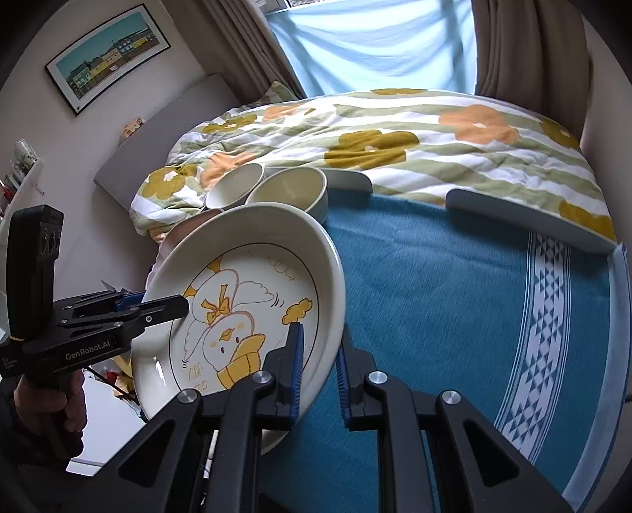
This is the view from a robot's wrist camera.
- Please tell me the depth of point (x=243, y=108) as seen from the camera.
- 1302 millimetres
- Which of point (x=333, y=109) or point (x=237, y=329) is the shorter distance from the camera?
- Point (x=237, y=329)
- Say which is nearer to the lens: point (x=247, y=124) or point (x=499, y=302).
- Point (x=499, y=302)
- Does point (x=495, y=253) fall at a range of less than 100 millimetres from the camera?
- No
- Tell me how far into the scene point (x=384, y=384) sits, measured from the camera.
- 71 millimetres
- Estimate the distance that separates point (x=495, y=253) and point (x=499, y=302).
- 58 millimetres
